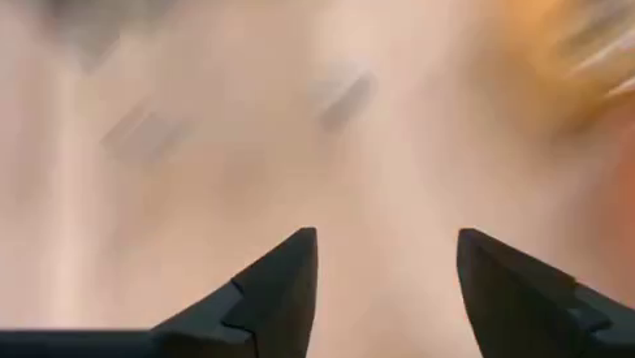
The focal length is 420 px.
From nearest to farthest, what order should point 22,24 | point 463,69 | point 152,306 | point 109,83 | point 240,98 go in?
point 152,306 < point 463,69 < point 240,98 < point 109,83 < point 22,24

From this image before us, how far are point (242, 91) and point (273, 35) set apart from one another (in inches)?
2.29

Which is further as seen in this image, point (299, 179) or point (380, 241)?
point (299, 179)

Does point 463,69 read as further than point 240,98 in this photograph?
No

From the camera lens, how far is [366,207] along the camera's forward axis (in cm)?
26.7

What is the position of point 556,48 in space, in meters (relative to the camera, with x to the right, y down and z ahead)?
(0.170, -0.092, 0.284)

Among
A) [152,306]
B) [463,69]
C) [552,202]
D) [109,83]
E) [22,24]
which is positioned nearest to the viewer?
[552,202]

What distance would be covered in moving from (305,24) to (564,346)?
327 millimetres

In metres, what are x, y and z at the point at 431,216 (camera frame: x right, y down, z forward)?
(0.070, 0.023, 0.256)

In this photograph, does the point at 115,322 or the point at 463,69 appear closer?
the point at 115,322

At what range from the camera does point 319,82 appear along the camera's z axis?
31.7 centimetres

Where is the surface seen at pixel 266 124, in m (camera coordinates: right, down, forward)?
(-0.037, -0.040, 0.311)

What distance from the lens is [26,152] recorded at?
0.343 meters

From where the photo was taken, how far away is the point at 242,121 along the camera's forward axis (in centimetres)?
31.5

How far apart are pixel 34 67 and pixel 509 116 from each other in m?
0.397

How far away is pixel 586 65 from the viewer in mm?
270

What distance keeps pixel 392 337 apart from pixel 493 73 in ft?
0.631

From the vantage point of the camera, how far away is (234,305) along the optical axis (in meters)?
0.067

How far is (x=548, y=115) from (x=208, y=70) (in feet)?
0.836

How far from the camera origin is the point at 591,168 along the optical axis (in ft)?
0.809

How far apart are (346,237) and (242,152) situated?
0.099 metres

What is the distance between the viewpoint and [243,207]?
0.285 meters

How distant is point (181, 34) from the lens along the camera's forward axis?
0.369 meters
